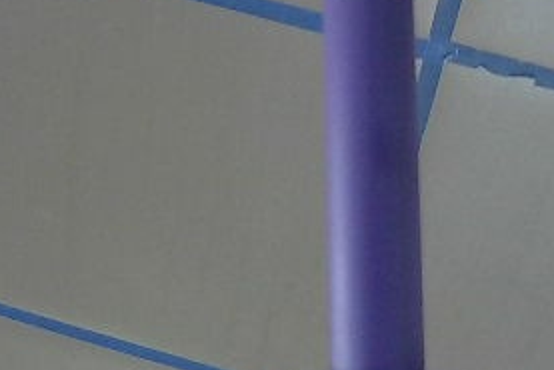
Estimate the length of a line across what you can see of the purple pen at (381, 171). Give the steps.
Actual span ≈ 1.5 cm
Opposite edges: (329, 173), (417, 171)
Span in the image = √((417 - 329)² + (173 - 171)²) = 88 px
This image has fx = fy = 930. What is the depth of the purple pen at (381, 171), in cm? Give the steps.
Depth = focal length · actual span / span in the image = 930 · 1.5 / 88 = 15.9 cm
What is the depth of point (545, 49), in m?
0.412
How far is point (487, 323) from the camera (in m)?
0.492
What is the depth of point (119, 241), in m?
0.521
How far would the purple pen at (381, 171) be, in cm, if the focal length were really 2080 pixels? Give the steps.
Depth = focal length · actual span / span in the image = 2080 · 1.5 / 88 = 35.5 cm
